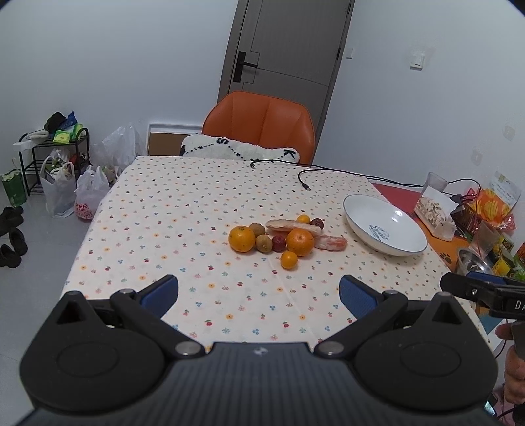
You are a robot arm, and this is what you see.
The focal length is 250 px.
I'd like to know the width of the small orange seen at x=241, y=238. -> 1.5 in
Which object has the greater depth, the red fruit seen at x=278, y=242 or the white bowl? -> the white bowl
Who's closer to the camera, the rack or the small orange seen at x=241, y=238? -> the small orange
